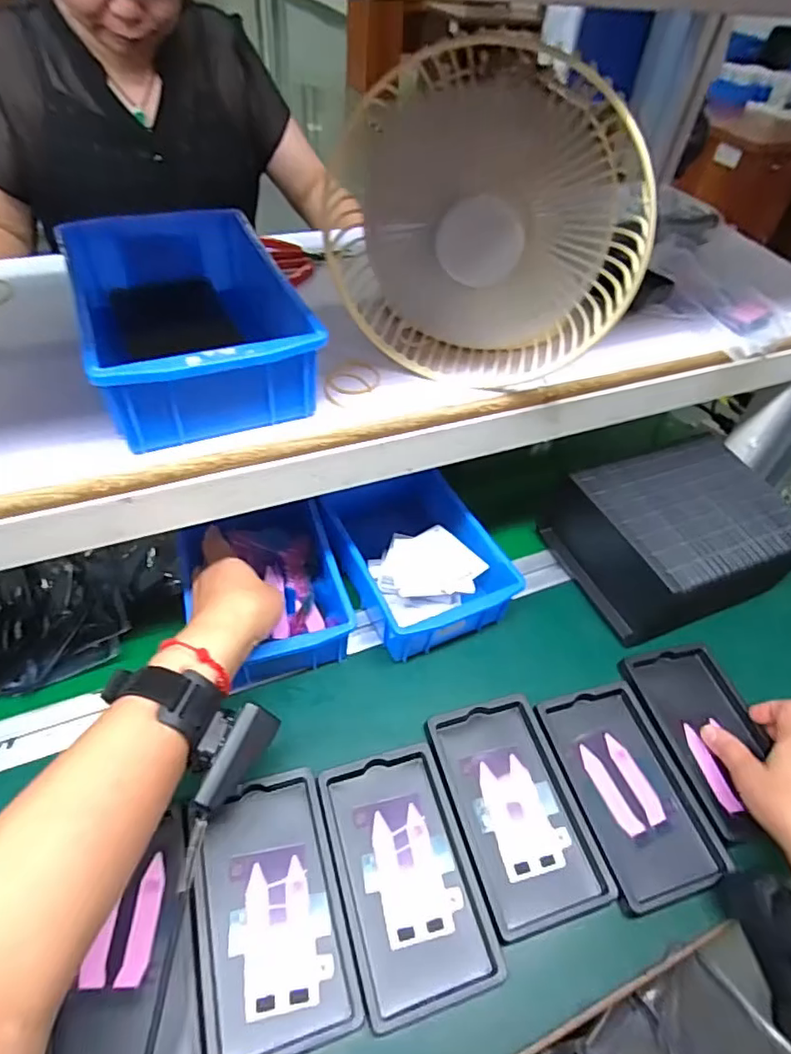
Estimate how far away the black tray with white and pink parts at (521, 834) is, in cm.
44.4
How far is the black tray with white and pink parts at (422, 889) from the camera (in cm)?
40.8
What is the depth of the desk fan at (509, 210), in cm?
37.1
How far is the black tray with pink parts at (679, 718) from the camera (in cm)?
49.8
